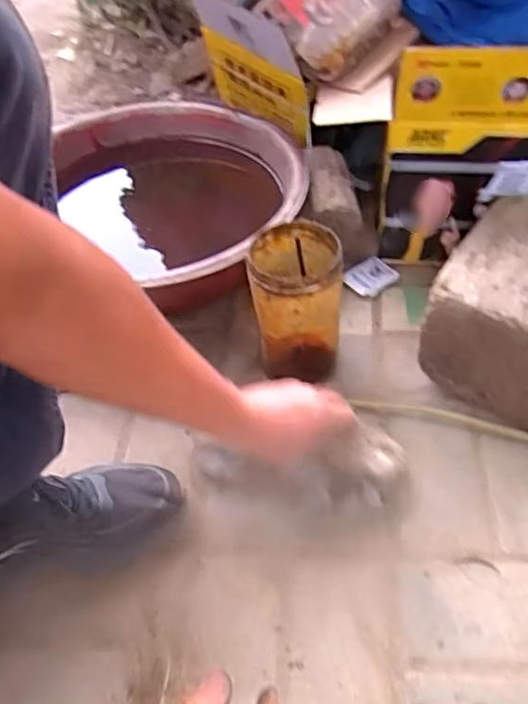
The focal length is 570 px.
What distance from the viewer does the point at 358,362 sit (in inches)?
27.80

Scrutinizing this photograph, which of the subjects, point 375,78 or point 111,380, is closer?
point 111,380

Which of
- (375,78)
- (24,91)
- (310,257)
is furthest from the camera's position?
(375,78)

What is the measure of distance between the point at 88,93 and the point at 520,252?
1006 mm

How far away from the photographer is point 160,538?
0.57m

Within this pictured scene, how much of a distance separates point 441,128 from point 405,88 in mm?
72

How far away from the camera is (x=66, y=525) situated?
0.50 m

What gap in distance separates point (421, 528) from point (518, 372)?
18.6 centimetres

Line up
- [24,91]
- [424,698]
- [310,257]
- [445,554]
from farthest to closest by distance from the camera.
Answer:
[310,257], [445,554], [424,698], [24,91]

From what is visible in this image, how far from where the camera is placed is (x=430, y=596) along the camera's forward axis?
49.9 centimetres

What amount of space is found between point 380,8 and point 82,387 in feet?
2.13

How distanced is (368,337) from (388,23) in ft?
1.31

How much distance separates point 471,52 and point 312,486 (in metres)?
0.47

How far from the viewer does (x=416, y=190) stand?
74.5 cm

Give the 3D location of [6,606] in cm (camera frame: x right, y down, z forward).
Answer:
(-24.7, 25.2, 53.2)

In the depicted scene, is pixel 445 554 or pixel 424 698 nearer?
pixel 424 698

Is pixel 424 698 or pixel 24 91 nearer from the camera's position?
pixel 24 91

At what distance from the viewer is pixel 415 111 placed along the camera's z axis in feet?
2.23

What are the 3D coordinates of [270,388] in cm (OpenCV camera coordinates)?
(0.8, 4.2, 54.0)

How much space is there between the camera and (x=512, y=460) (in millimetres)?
590

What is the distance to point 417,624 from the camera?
485 mm

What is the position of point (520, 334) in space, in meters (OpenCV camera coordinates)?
(0.250, -0.010, 0.542)

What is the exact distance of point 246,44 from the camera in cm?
82.1
